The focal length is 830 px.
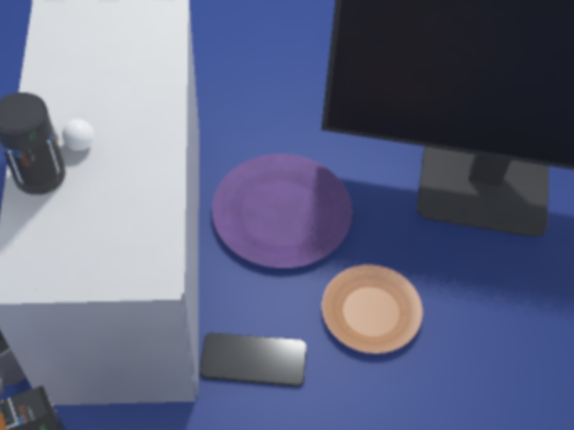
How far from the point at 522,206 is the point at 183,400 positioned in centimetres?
66.2

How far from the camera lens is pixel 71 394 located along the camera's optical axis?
116.8 cm

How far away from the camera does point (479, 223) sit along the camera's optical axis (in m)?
1.41

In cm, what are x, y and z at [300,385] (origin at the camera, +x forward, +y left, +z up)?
(122.9, -1.9, -25.5)

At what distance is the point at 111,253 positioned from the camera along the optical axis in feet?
3.26

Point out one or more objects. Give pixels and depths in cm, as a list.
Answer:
- monitor [534, 76]: 123.0 cm
- can [29, 143]: 95.8 cm

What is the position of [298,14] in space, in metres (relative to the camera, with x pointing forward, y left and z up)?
(1.699, -0.021, 0.400)

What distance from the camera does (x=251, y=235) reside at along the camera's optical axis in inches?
54.38

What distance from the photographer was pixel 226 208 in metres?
1.40

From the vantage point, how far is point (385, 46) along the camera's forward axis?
48.54 inches

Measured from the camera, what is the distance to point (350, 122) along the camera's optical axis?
1.38 m

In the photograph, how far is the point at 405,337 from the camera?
1271 millimetres
